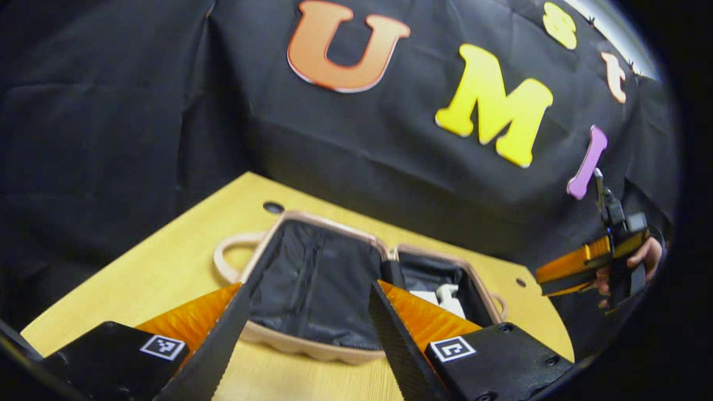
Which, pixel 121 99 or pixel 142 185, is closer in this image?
pixel 121 99

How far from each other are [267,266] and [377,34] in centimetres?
64.8

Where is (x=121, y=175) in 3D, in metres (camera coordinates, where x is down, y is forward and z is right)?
(-0.066, 0.458, -0.636)

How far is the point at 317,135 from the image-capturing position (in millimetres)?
629

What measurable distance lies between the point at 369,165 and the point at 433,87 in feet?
0.96

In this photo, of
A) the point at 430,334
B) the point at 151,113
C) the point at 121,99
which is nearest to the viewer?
the point at 430,334

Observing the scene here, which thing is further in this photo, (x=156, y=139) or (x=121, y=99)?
(x=156, y=139)

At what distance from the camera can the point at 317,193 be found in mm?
703

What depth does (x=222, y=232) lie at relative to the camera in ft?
1.34

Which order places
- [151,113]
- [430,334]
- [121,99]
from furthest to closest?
[151,113], [121,99], [430,334]

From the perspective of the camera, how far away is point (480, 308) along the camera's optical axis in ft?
1.39

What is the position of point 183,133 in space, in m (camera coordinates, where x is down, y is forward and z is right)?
(-0.224, 0.592, -0.507)

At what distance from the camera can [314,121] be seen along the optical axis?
24.10 inches

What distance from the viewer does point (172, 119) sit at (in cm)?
53.8

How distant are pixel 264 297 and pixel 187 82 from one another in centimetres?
67.5

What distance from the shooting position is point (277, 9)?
0.47m

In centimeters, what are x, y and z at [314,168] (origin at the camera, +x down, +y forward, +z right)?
(-9.8, 67.0, -11.4)

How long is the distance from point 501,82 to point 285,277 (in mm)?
738

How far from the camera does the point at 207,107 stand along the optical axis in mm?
580

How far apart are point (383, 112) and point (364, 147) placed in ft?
0.38

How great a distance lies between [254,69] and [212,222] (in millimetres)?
470

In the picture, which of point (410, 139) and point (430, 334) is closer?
point (430, 334)

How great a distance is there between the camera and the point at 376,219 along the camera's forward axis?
2.409 feet
